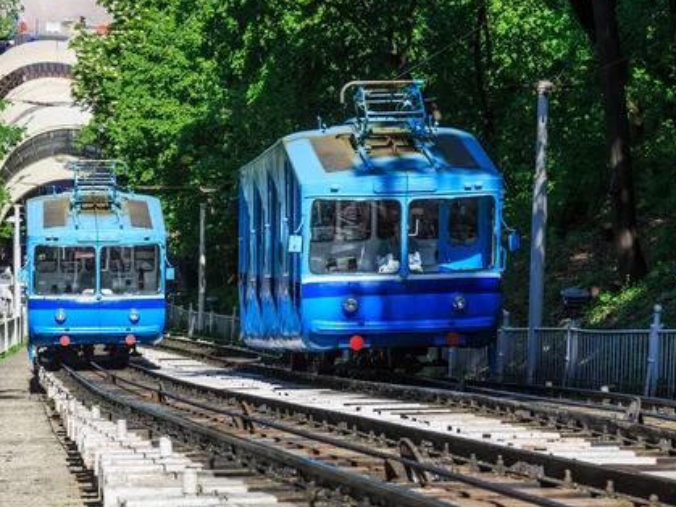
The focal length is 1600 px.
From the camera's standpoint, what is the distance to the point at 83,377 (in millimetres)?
32067

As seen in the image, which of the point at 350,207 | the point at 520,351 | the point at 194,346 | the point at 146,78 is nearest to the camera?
the point at 350,207

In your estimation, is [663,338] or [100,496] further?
[663,338]

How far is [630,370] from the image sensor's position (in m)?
25.2

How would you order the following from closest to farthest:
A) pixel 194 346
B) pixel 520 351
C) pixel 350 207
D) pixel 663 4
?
pixel 350 207 < pixel 520 351 < pixel 663 4 < pixel 194 346

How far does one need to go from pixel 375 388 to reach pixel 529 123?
25060 millimetres

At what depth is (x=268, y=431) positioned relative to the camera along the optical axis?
1657 cm

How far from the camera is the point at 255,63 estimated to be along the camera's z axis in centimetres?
5116

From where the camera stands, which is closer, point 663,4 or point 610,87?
point 610,87

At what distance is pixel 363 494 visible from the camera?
9.89 metres

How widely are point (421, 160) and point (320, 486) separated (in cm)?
1319

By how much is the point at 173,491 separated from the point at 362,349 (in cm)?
1565

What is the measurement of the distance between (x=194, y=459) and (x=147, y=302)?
71.4 ft

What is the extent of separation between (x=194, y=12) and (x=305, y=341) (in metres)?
43.3

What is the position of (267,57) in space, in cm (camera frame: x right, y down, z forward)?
(-220, -608, 4960)

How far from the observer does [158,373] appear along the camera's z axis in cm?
3159

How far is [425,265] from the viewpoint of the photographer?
23.4m

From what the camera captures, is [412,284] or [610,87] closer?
[412,284]

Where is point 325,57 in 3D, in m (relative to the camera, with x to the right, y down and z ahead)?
(-0.37, -5.61, 45.73)

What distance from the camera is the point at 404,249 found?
76.2ft

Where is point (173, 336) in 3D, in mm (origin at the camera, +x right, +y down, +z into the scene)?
(-6811, 3439, 65986)

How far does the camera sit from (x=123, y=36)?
7746cm

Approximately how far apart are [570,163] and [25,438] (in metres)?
25.2
